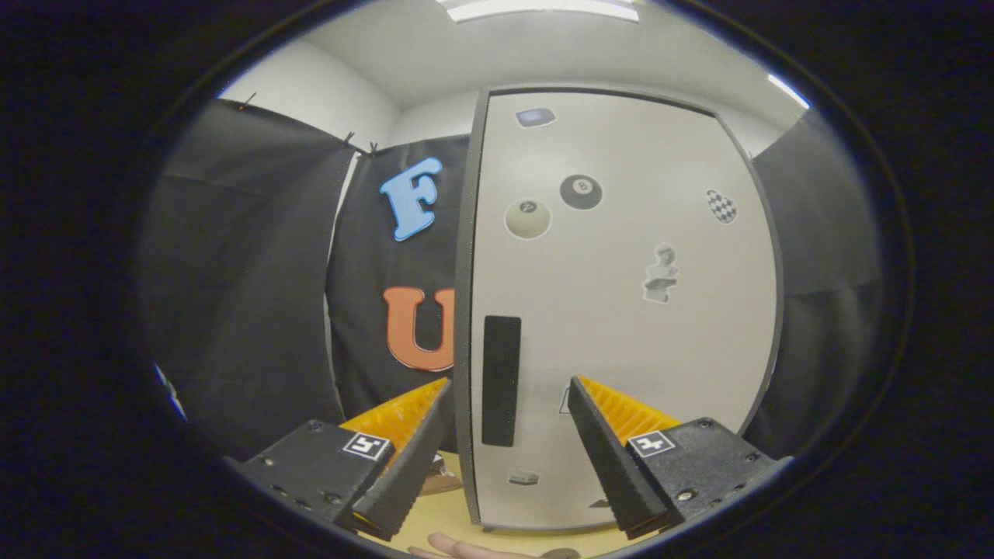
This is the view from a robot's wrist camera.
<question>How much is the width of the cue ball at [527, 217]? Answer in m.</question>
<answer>around 0.044m</answer>
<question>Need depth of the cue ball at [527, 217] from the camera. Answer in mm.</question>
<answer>around 240mm</answer>
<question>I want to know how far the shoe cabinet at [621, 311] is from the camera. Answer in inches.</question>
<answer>around 8.4in</answer>
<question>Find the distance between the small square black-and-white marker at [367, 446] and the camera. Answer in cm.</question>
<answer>around 6.3cm</answer>
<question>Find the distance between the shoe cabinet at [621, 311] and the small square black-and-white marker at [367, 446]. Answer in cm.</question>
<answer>around 22.0cm</answer>
